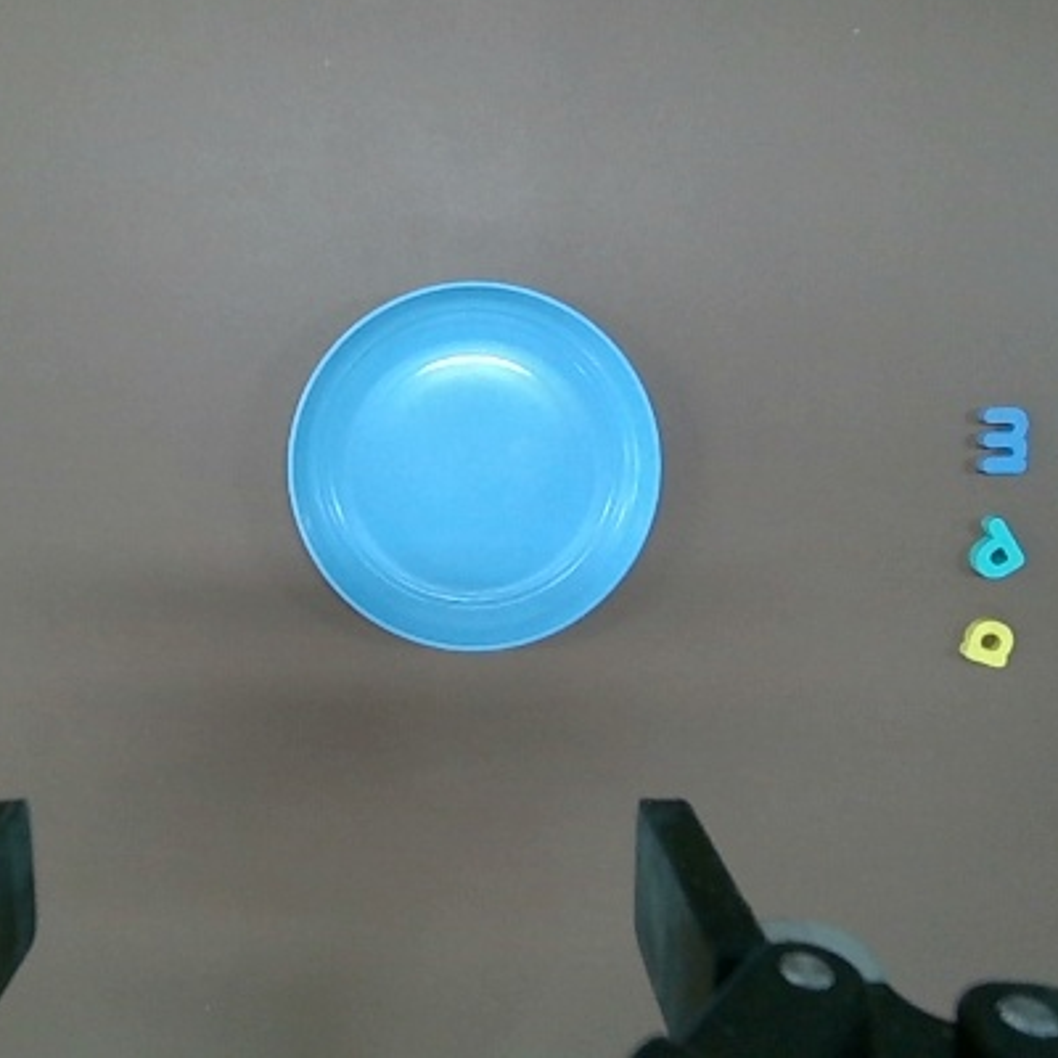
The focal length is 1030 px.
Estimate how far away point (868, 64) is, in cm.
55.1
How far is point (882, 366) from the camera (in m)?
0.563
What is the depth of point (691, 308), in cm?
56.2
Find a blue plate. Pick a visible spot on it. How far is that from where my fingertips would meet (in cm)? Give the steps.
Where the fingertips would meet: at (338, 822), depth ≈ 16.4 cm
Blue plate: at (474, 443), depth ≈ 56.0 cm
Ahead = object depth - fingertip depth = 56.0 - 16.4 = 39.6 cm
Right of the fingertips ≈ 5.0 cm
Down from the fingertips ≈ -5.8 cm
Straight-line distance = √(ahead² + right² + down²) = √(39.6² + 5.0² + (-5.8)²) = 40.3 cm
